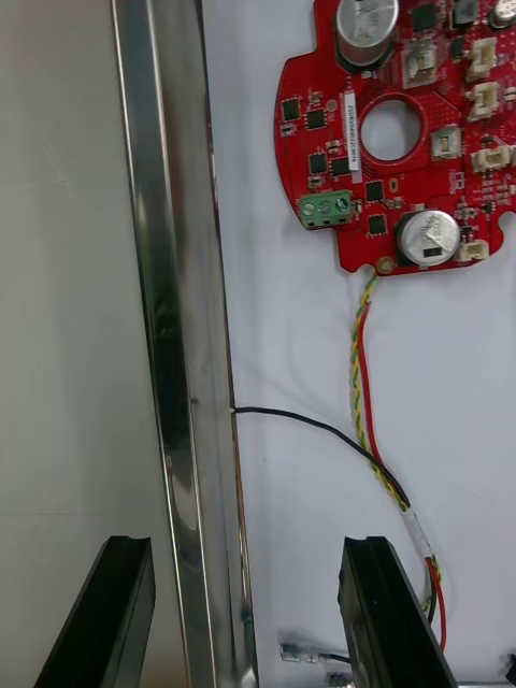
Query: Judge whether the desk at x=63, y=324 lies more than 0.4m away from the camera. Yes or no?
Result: no
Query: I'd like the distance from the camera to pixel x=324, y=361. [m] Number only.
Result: 0.158
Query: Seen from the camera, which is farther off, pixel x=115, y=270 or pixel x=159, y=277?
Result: pixel x=115, y=270
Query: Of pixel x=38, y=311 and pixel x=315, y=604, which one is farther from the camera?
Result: pixel x=315, y=604
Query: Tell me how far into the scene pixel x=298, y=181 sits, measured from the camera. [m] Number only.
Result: 0.141
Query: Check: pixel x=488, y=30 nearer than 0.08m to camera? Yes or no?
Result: no
